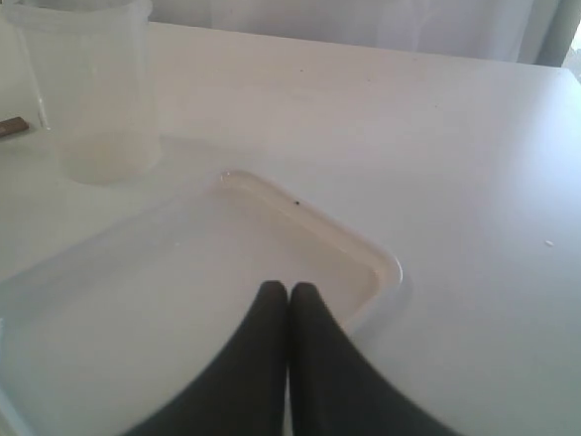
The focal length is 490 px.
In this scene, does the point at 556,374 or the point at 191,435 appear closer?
the point at 191,435

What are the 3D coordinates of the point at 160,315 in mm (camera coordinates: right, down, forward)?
(-75, 56, 283)

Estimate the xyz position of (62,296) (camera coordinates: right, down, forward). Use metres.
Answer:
(-0.134, 0.046, 0.290)

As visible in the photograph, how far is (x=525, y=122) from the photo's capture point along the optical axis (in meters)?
0.524

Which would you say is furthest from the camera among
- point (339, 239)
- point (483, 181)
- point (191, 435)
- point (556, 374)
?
point (483, 181)

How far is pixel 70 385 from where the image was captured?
9.68 inches

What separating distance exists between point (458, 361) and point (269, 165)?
22.1cm

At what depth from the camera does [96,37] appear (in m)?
0.301

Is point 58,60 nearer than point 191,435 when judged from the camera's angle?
No

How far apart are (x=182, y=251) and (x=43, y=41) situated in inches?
6.11

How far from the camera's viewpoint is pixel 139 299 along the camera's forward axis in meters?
0.291

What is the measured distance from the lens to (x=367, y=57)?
0.659 metres

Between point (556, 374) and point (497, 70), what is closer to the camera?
point (556, 374)

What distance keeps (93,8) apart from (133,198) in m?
0.136

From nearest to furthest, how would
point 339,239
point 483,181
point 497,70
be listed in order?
1. point 339,239
2. point 483,181
3. point 497,70

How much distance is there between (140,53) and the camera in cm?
33.3

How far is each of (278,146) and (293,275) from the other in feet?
0.550

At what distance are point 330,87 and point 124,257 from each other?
13.41 inches

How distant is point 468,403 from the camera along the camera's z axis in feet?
0.828

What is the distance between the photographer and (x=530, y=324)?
29.7cm

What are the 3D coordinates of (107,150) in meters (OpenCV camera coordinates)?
(-0.135, -0.050, 0.358)

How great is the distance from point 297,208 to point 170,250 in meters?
0.097

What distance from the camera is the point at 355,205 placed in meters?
0.381
